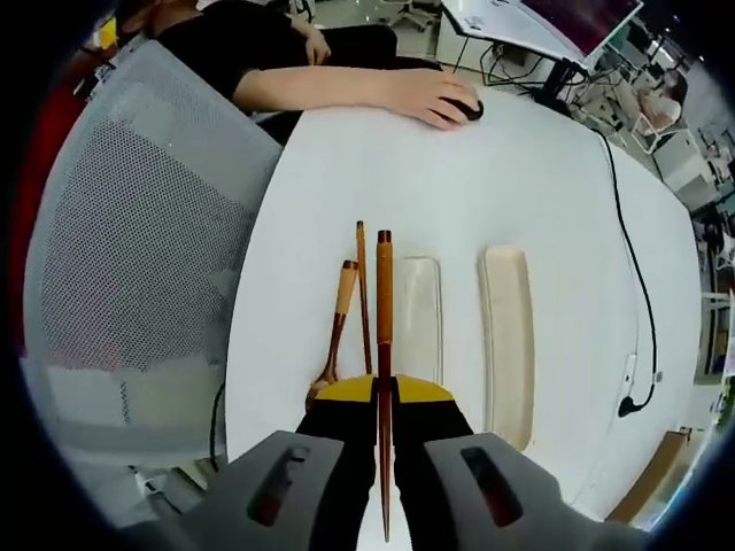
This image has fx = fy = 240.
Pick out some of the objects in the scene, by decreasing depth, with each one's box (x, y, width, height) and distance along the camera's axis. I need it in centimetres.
1. black computer mouse: [442, 98, 41, 24]; 27.8 cm
2. wooden spoon: [305, 261, 53, 149]; 24.6 cm
3. beige rectangular tray: [479, 246, 55, 204]; 24.6 cm

